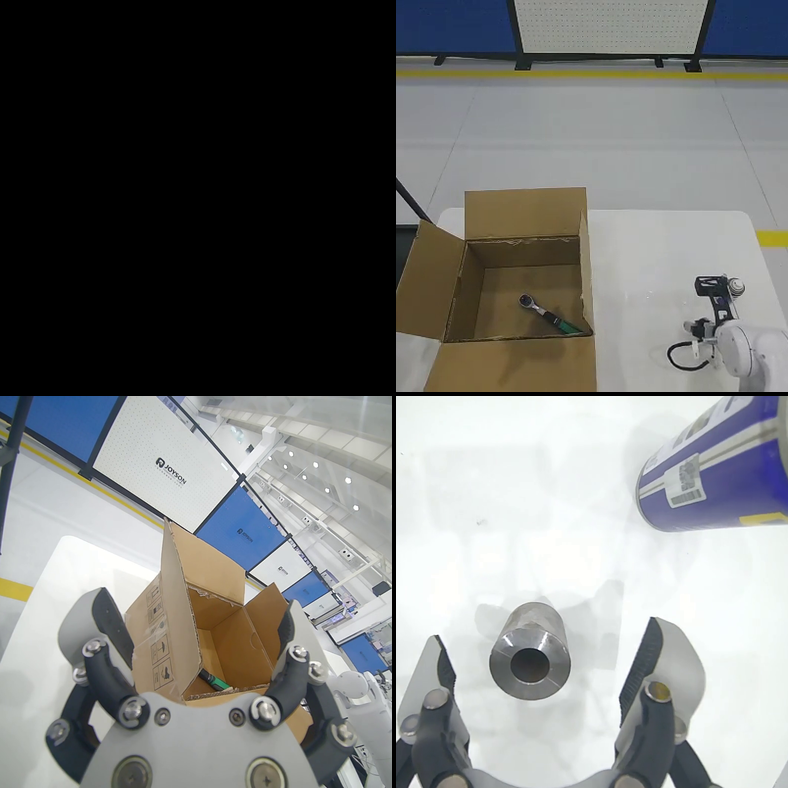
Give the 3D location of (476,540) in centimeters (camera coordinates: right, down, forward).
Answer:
(-6.9, -2.9, 13.9)

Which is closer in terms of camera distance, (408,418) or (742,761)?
(408,418)

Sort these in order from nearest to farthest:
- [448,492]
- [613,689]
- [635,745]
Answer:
[635,745], [448,492], [613,689]

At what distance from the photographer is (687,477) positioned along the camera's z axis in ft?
0.322

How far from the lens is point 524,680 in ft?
0.363

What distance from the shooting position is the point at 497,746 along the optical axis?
172mm

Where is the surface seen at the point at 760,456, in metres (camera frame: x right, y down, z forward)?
(0.042, -0.033, 0.067)

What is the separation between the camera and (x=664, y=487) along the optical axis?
0.115 m

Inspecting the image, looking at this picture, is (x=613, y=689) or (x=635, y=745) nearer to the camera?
(x=635, y=745)

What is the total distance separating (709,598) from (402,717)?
17.6cm

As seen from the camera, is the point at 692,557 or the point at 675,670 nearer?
the point at 675,670

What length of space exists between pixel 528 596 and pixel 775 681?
0.633ft

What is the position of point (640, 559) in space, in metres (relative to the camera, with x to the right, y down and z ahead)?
(0.029, -0.018, 0.157)

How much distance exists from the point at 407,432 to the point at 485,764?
9.34 inches

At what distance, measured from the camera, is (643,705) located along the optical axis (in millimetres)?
79

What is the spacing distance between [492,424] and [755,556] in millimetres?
174

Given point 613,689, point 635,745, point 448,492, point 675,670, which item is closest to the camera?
point 635,745

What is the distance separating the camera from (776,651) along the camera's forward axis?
0.186 meters

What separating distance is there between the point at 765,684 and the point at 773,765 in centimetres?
9.1

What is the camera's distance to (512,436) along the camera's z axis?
13.1cm

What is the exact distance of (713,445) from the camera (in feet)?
0.270

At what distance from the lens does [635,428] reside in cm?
14.1

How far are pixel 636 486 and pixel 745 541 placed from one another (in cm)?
7.6
